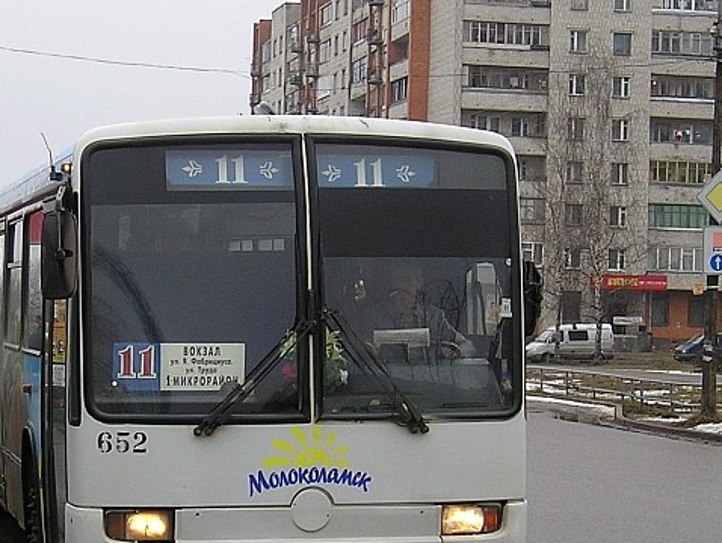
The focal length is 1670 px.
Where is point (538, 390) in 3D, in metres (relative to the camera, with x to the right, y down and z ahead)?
(4.60, 3.12, 43.91)

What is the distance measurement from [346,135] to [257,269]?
0.93 meters

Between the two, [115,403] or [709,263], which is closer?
[115,403]

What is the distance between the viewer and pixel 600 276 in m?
79.9

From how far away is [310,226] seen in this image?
8.85 metres

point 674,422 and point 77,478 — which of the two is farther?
point 674,422

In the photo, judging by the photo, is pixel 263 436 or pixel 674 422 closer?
pixel 263 436

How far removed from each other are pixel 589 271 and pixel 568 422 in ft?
158

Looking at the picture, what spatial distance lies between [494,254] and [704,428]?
2129 cm

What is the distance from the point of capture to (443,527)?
8835mm

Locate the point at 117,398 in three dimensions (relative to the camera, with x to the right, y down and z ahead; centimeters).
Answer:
(-126, 65, 852)

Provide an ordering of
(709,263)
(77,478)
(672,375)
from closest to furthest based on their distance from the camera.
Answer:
1. (77,478)
2. (709,263)
3. (672,375)

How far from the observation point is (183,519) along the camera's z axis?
27.7ft

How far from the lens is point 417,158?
922 cm

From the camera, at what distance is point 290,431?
8610 millimetres

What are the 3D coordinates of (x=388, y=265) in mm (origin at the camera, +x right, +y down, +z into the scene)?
(147, -31, 8947)

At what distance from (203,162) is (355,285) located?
1043 mm

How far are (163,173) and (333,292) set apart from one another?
1.10 m

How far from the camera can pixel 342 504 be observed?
8.63 m

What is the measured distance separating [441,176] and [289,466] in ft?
6.06

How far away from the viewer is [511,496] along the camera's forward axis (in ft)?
29.5

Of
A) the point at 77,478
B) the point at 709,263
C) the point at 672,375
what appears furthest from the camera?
the point at 672,375

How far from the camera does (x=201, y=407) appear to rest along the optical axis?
8.55 m
